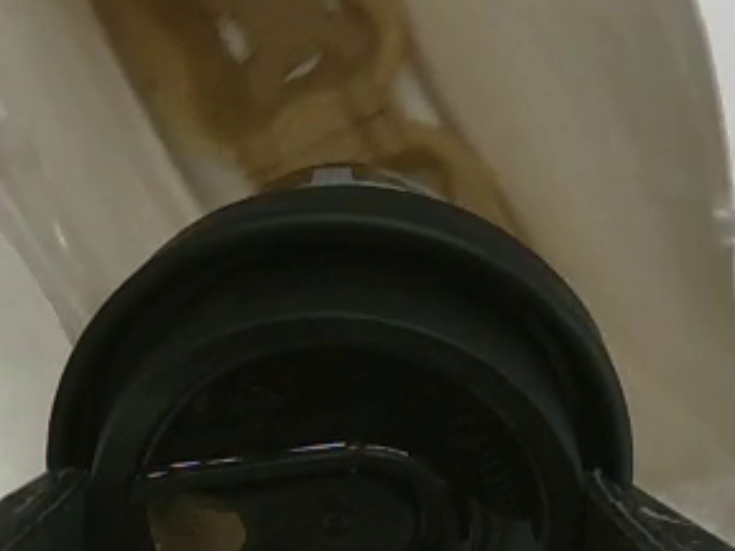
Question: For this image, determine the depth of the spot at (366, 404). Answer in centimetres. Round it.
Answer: 13 centimetres

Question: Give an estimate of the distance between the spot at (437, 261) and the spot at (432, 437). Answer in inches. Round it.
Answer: 1 inch

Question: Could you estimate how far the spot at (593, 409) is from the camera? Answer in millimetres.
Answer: 141 millimetres

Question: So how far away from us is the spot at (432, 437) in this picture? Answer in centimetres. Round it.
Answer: 13 centimetres

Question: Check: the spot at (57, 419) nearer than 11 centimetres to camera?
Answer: no

